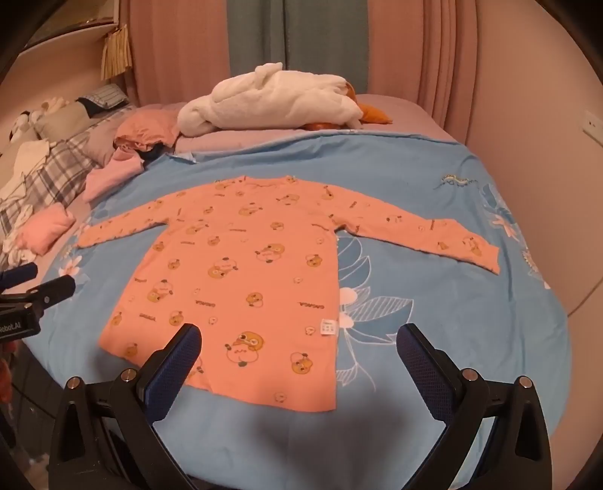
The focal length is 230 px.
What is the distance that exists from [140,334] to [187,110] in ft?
2.317

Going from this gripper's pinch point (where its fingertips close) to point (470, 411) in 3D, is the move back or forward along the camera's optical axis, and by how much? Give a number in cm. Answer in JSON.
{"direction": "back", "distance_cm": 8.6}

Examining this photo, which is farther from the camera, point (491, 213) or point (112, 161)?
point (112, 161)

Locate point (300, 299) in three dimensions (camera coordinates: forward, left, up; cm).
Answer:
(31.2, 0.2, -5.4)

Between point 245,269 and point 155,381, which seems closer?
point 155,381

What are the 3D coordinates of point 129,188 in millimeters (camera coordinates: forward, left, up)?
(587, 569, 232)

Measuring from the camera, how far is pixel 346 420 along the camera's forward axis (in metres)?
0.201

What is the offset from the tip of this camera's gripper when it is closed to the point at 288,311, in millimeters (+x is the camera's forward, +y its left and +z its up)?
(170, 19, -32)

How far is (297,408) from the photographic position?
21.3cm

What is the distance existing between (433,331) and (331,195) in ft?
1.110

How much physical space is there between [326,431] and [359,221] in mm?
340

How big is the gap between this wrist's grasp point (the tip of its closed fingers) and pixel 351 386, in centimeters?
15.5

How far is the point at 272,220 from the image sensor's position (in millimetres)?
435

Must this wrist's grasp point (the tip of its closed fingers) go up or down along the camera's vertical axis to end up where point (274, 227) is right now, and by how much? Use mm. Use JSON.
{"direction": "up", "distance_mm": 93}

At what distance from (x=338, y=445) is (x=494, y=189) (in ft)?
2.301

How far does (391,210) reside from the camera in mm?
449

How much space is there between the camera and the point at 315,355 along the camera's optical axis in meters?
0.255

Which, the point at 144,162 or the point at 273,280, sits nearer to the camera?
the point at 273,280

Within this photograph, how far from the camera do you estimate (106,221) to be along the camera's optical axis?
48.2 centimetres

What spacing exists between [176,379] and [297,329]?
0.212m

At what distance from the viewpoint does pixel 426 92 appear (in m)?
0.960

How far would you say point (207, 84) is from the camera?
42.95 inches

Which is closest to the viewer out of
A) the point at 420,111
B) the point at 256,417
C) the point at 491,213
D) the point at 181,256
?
the point at 256,417

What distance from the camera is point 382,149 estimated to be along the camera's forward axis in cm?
56.2

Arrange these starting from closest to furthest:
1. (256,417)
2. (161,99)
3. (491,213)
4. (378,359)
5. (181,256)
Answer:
(256,417) → (378,359) → (181,256) → (491,213) → (161,99)

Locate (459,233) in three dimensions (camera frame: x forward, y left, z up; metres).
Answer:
(0.390, -0.318, 0.052)

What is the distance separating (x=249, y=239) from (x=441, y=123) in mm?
1421
